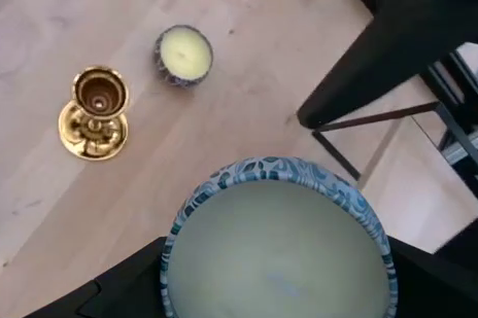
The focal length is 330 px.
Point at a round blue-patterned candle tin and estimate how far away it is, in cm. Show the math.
Position in the image: (280, 270)
Opposite edges: (161, 263), (394, 263)
Apparent size = 394 - 161 = 233 px
Actual size: about 5.8 cm
Distance = focal length * actual size / apparent size = 330 * 5.8 / 233 = 8.2 cm
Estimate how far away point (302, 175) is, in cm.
7.7
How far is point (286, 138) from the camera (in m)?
0.444
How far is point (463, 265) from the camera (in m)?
0.106
